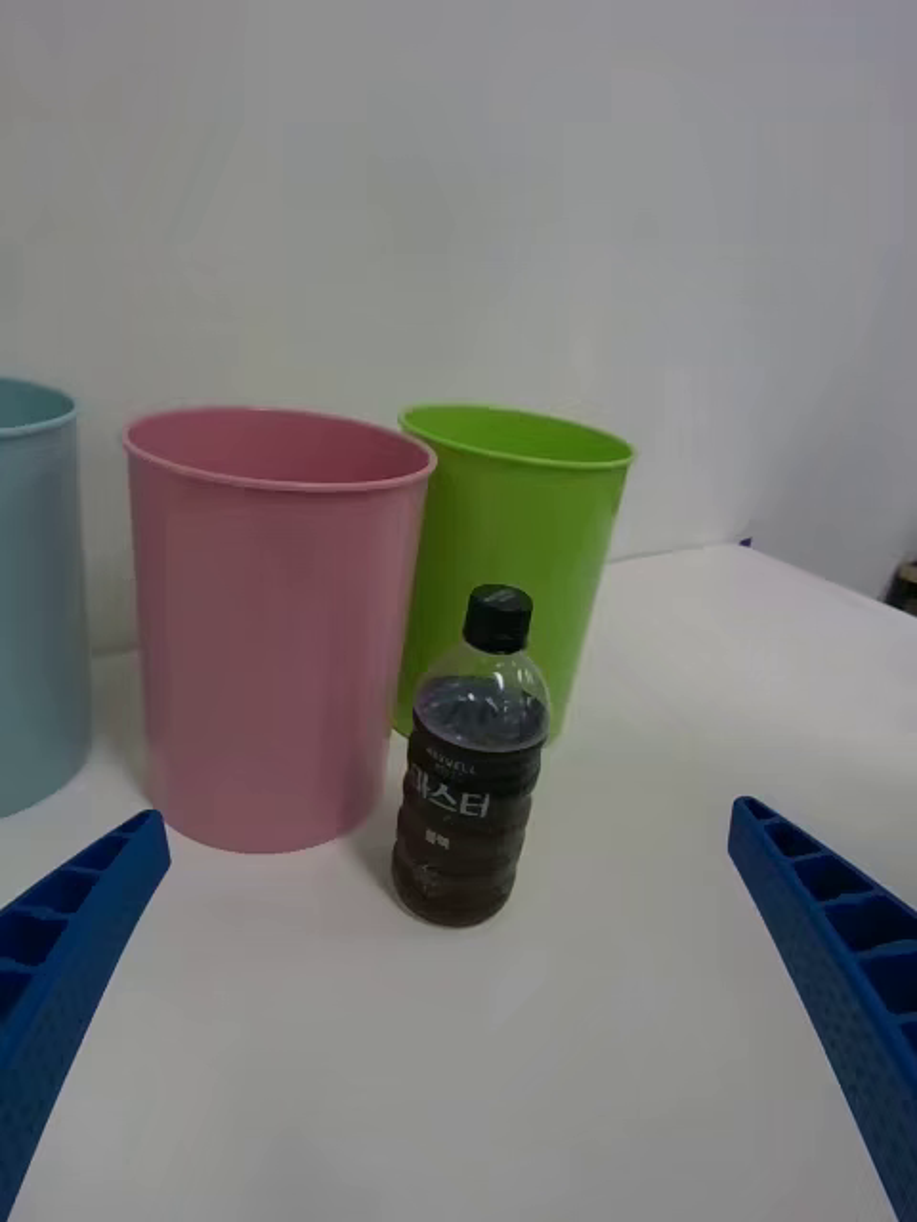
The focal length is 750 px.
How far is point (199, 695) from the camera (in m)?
0.386
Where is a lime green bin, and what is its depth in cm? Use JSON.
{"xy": [512, 558], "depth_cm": 47.2}
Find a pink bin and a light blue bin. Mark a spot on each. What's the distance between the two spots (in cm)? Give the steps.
Pink bin: at (272, 623), depth ≈ 36.4 cm
Light blue bin: at (33, 592), depth ≈ 39.0 cm
Offset in the image plane ≈ 13.3 cm
Depth offset = 39.0 − 36.4 = 2.6 cm
Total distance = √(offset in the image plane² + depth offset²) = √(13.3² + 2.6²) = 13.6 cm
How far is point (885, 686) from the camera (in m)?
0.741
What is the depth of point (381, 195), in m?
0.577
